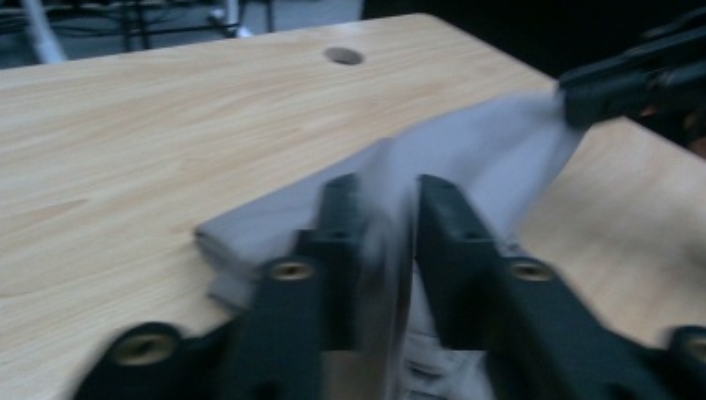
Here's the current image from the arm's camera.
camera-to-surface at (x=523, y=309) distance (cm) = 6.1
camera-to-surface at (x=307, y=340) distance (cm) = 5.6
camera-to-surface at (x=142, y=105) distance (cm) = 34.7
